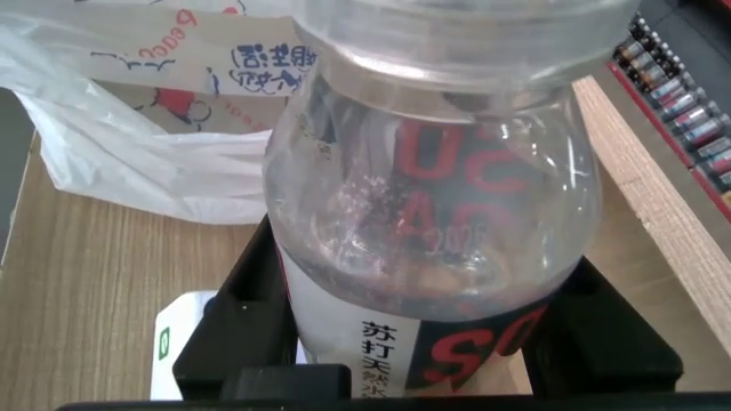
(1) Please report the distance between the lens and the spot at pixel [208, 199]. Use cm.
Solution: 27.4 centimeters
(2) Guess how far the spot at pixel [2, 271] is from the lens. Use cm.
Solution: 21.8 centimeters
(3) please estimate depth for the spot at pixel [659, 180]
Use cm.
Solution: 23.3 centimeters
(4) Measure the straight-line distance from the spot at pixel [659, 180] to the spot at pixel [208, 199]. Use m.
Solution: 0.305 meters
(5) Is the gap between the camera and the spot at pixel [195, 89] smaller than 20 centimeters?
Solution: No
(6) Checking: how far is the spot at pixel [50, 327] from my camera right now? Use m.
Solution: 0.216 meters
